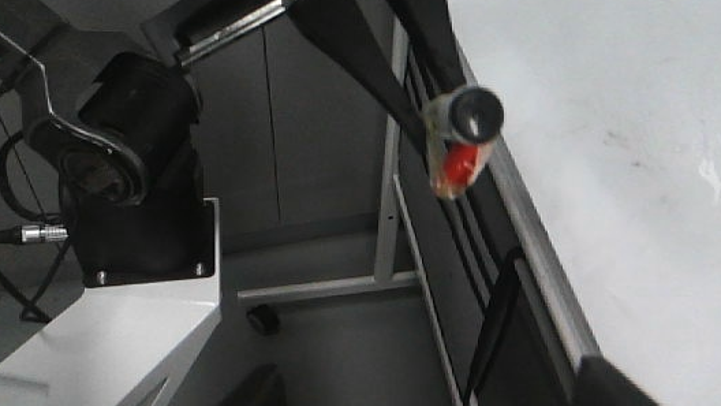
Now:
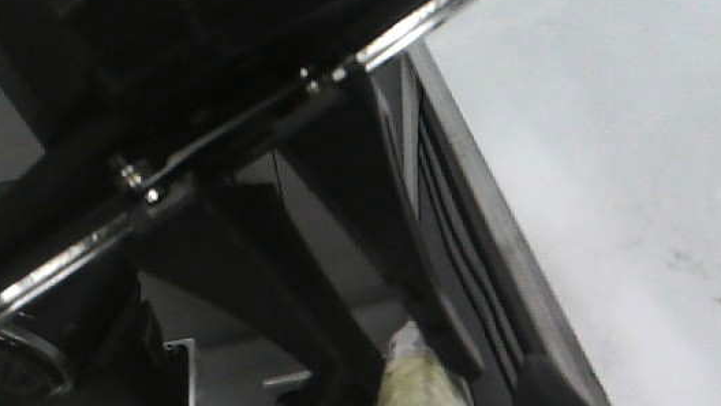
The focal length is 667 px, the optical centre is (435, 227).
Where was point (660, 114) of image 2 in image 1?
[609, 31]
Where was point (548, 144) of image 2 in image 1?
[521, 55]
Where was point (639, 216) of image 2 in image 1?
[585, 108]
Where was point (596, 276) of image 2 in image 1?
[548, 154]
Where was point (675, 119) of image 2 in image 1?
[619, 35]
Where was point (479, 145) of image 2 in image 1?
[465, 57]
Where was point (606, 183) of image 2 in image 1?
[563, 84]
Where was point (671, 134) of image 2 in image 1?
[615, 46]
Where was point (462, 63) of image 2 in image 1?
out of view
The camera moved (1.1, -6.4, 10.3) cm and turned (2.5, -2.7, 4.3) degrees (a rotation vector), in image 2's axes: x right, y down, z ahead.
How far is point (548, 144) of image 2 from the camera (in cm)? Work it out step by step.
In image 1: (521, 55)
Lens distortion: small
Corrected for the turn = (521, 55) rotated by (-2.5, 2.7, -4.3) degrees = (540, 78)
Disparity in y = 78 − 144 = -66 px
Pixels from centre = 78 − 227 = -149 px
Depth = (focal length × move down − pixels from centre × move ahead) / disparity = (667 × (-6.4) − (-149) × 10.3) / (-66) = (-4268.8 − (-1534.7)) / (-66) = -2734.1 / (-66) = 41.4 cm
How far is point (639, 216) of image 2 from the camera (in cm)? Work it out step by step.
In image 1: (585, 108)
Lens distortion: small
Corrected for the turn = (585, 108) rotated by (-2.5, 2.7, -4.3) degrees = (609, 125)
Disparity in y = 125 − 216 = -91 px
Pixels from centre = 125 − 227 = -102 px
Depth = (focal length × move down − pixels from centre × move ahead) / disparity = (667 × (-6.4) − (-102) × 10.3) / (-91) = (-4268.8 − (-1050.6)) / (-91) = -3218.2 / (-91) = 35.4 cm
